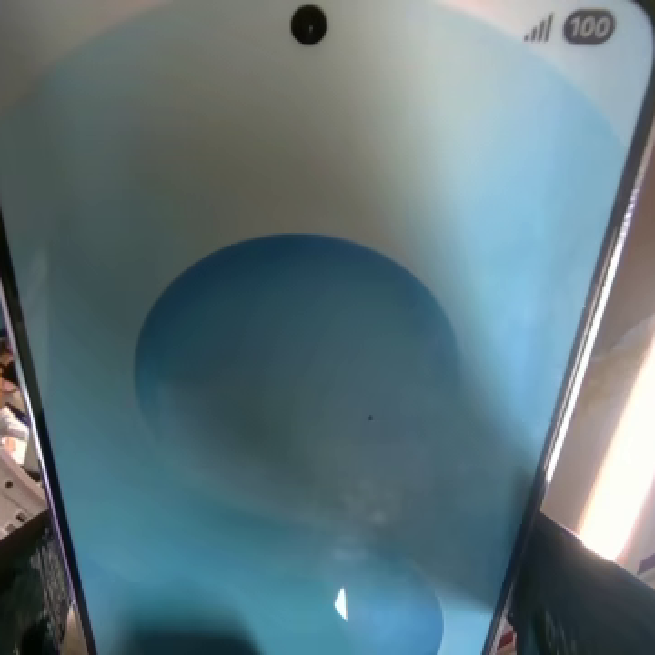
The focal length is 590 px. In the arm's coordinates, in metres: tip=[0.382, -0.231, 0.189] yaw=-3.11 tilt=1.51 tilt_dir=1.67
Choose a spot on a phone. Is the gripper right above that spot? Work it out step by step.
Phone: at (308, 188)
Where the gripper would land: (284, 537)
Error right in the picture ≈ 0.042 m
Error up in the picture ≈ 0.009 m
Picture right, in the arm's axes = (cos(yaw), sin(yaw)) = (cos(-3.11), sin(-3.11)) = (-1.000, -0.032)
Picture up, in the arm's axes = (-sin(yaw), cos(yaw)) = (0.032, -1.000)
Move = error right · picture right + error up · picture up = 0.042 · (-1.000, -0.032) + 0.009 · (0.032, -1.000) = (-0.042, -0.010) m
Goal = tip + move = (0.382, -0.231) + (-0.042, -0.010) = (0.340, -0.241) m
Distance to move = √((-0.042)² + (-0.010)²) = 0.043 m
Lined up (within 0.02 m)? 0.043 ≥ 0.02, so no
